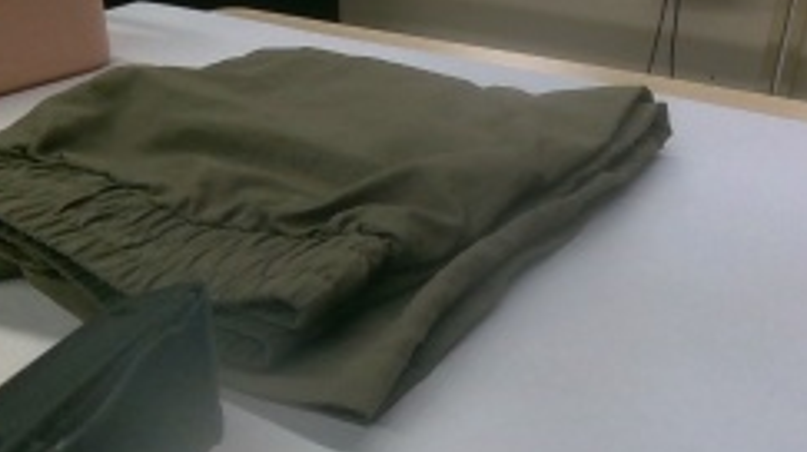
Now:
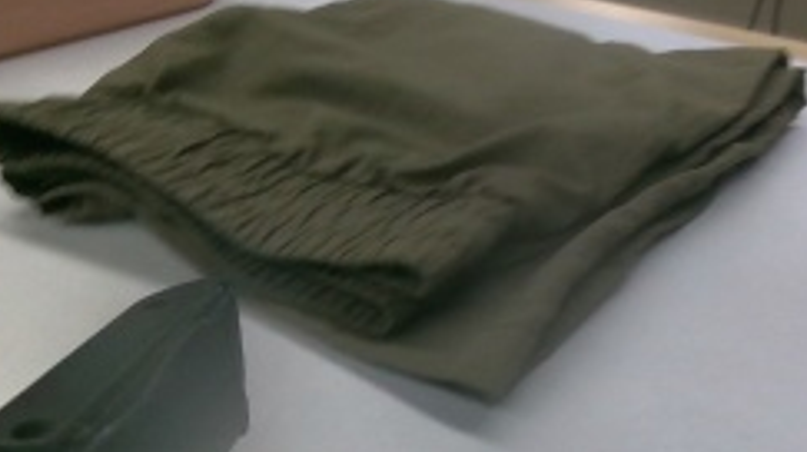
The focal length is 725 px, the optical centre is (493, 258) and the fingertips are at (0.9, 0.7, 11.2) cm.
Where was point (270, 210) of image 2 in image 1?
[155, 257]
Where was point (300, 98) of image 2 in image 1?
[188, 151]
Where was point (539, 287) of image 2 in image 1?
[411, 313]
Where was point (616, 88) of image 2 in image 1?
[492, 128]
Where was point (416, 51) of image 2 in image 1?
[304, 102]
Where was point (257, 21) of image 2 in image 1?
[145, 80]
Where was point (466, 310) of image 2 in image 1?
[344, 339]
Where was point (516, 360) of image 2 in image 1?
[388, 381]
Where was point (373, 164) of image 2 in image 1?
[256, 210]
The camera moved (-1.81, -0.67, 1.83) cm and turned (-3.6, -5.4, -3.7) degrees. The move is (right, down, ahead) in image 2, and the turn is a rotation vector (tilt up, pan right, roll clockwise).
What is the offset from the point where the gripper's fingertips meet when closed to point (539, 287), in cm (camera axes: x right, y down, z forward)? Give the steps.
Match in image 1: (411, 313)
Lens distortion: small
With the camera's turn undone = (411, 313) rotated by (3.6, 5.4, 3.7) degrees = (478, 264)
Disparity in x = 478 - 539 = -61 px
Pixels from centre = 478 - 493 = -15 px
Depth = (focal length * move right - pixels from centre * move ahead) / disparity = (725 * (-1.81) - (-15) * 1.83) / (-61) = (-1312.25 - (-27.45)) / (-61) = -1284.8 / (-61) = 21.1 cm
Right of the camera = (x - centre x) * depth / focal length = (539 - 493) * 21.1 / 725 = 1.3 cm
Down from the camera = (y - centre y) * depth / focal length = (287 - 258) * 21.1 / 725 = 0.8 cm
From the fingertips = (right, down, depth) - fingertips = (1.3, 0.8, 21.1) - (0.9, 0.7, 11.2) = (0.4, 0.1, 9.9) cm
Between the fingers? no
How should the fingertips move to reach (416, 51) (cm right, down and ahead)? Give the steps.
Match in image 1: (304, 102)
Lens distortion: small
With the camera's turn undone = (304, 102) rotated by (3.6, 5.4, 3.7) degrees = (385, 47)
Disparity in x = 385 - 416 = -31 px
Pixels from centre = 385 - 493 = -108 px
Depth = (focal length * move right - pixels from centre * move ahead) / disparity = (725 * (-1.81) - (-108) * 1.83) / (-31) = (-1312.25 - (-197.64)) / (-31) = -1114.61 / (-31) = 36.0 cm
Right of the camera = (x - centre x) * depth / focal length = (416 - 493) * 36.0 / 725 = -3.8 cm
Down from the camera = (y - centre y) * depth / focal length = (51 - 258) * 36.0 / 725 = -10.3 cm
From the fingertips = (right, down, depth) - fingertips = (-3.8, -10.3, 36.0) - (0.9, 0.7, 11.2) = (-4.7, -11.0, 24.8) cm
Between the fingers? no
